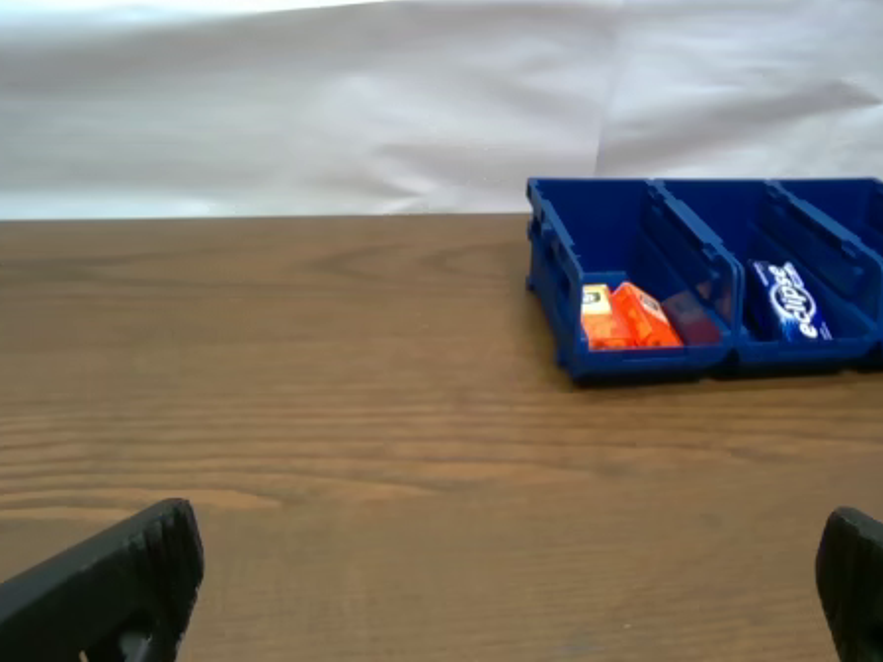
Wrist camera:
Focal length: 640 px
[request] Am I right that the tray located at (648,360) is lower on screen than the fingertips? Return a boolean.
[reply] False.
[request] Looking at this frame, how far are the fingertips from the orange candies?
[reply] I'd put it at 0.334 m.
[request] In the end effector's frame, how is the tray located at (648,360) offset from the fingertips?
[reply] Move 0.075 m right, 0.127 m down and 0.266 m forward.
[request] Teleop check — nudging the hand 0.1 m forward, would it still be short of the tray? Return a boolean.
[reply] True
